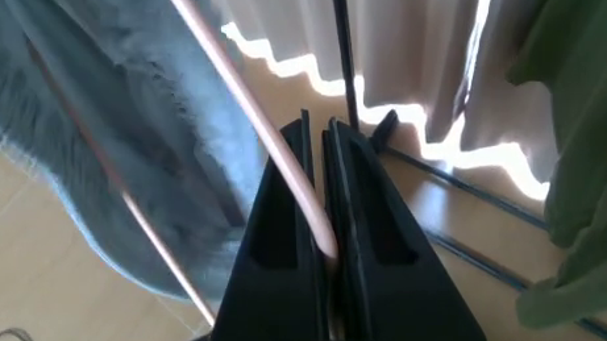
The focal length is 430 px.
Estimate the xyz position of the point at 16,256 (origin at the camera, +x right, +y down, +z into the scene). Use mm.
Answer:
(-890, 266, 1298)

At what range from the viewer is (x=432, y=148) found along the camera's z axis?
3.747ft

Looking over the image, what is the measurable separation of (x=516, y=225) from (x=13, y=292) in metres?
1.401

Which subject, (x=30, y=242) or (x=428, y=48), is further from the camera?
(x=30, y=242)

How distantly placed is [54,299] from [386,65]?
111.9cm

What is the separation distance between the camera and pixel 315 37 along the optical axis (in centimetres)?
104.9

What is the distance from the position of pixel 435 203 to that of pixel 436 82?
30.7 cm

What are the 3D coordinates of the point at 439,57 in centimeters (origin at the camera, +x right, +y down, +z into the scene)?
(28.1, -23.6, 89.7)

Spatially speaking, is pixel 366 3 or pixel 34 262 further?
pixel 34 262

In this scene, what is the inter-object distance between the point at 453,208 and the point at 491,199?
0.092 m

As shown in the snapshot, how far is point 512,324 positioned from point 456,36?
2.091ft

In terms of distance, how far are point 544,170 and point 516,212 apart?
0.399ft

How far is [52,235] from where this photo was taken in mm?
1300

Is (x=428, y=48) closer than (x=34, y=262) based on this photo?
Yes

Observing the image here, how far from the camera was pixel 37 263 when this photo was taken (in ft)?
4.174

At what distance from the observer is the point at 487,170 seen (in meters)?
1.091

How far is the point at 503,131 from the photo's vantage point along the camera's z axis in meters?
1.034

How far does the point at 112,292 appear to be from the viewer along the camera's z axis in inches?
46.54

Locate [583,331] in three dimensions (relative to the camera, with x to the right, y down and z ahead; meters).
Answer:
(0.592, 0.339, 0.940)

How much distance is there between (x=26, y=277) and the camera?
1.262 m

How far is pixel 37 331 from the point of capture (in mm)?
1187
